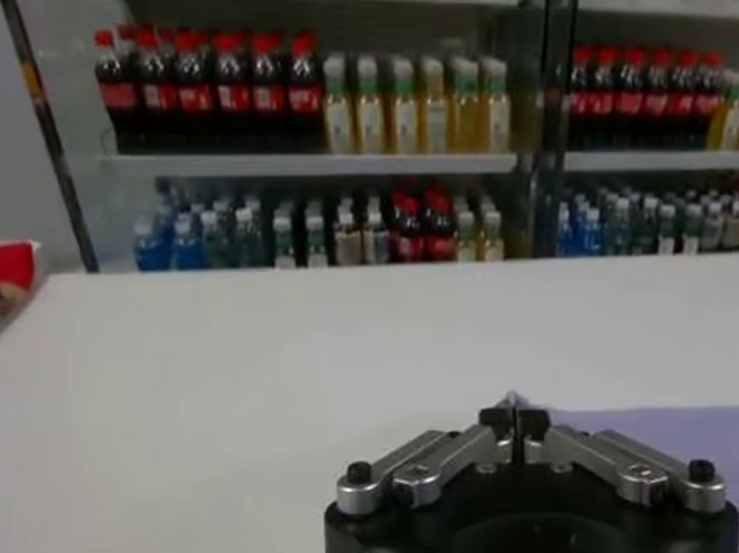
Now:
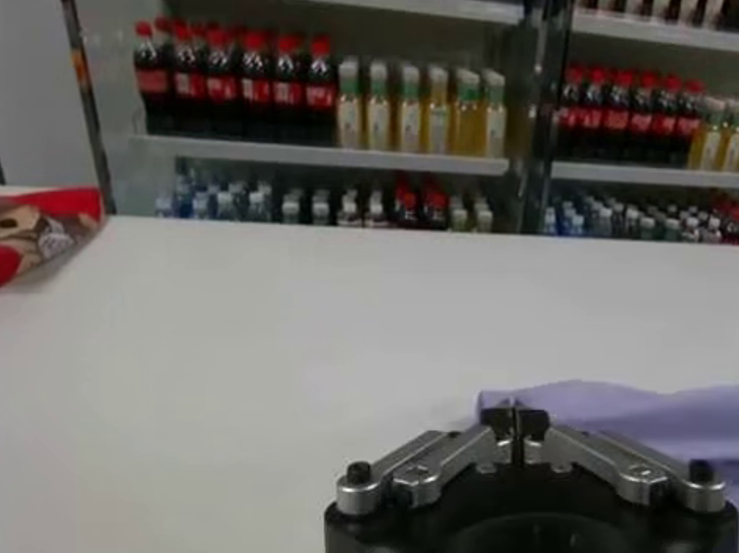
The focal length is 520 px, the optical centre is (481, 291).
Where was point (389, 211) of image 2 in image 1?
[388, 219]
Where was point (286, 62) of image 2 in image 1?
[266, 64]
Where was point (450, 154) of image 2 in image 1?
[451, 153]
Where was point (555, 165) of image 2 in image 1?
[568, 157]
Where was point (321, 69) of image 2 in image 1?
[304, 70]
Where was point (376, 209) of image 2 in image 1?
[375, 218]
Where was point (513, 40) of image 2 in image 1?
[509, 22]
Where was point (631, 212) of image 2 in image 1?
[649, 201]
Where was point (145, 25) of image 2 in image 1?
[106, 34]
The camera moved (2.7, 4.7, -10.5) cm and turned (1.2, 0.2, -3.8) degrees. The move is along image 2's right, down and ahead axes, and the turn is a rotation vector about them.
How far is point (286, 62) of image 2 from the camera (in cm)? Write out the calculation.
In image 1: (266, 64)
Lens distortion: small
Without the rotation = (266, 64) rotated by (-1.2, -0.2, 3.8) degrees = (281, 63)
Disparity in x = 281 − 286 = -5 px, too small to triangulate
Estimated depth ≈ 117.5 cm
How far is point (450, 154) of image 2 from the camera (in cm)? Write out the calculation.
In image 1: (451, 153)
Lens distortion: small
Without the rotation = (451, 153) rotated by (-1.2, -0.2, 3.8) degrees = (458, 163)
Disparity in y = 163 − 154 = 9 px, too small to triangulate
Estimated depth ≈ 132.7 cm
